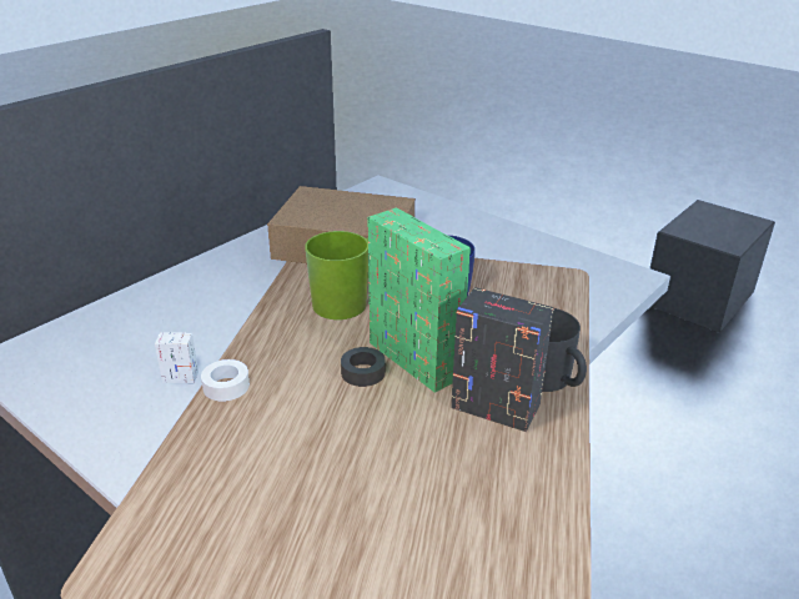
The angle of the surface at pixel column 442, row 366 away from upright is 0°.
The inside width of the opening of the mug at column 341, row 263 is 78 millimetres.
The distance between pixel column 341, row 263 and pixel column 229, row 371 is 191 millimetres.
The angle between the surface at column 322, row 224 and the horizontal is 2°.
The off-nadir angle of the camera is 58°.
